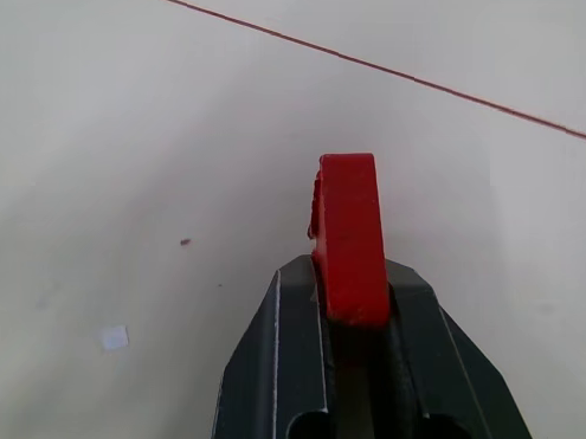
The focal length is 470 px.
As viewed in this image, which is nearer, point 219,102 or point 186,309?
point 186,309

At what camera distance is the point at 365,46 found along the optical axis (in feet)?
0.491

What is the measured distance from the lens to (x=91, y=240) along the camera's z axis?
0.111 metres

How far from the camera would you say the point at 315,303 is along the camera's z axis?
71 mm

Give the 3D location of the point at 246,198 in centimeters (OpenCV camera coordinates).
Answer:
(-1.2, -0.5, 11.6)

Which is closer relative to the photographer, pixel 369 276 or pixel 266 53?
pixel 369 276

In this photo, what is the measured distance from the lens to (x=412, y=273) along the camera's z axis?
83mm

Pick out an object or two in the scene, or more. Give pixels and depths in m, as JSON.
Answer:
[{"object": "red tile", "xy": [347, 237], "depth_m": 0.077}]

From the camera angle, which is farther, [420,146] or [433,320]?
[420,146]

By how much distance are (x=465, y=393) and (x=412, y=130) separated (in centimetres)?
8.4

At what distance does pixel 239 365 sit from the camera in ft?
0.210

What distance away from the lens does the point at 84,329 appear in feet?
0.321

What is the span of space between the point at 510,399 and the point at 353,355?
0.082 ft

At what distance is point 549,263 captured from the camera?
0.107 m

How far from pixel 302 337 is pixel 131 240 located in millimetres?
63

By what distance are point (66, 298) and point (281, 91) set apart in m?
0.083

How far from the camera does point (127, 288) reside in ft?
0.341

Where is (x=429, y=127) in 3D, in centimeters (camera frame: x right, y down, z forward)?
(3.7, -2.5, 13.1)
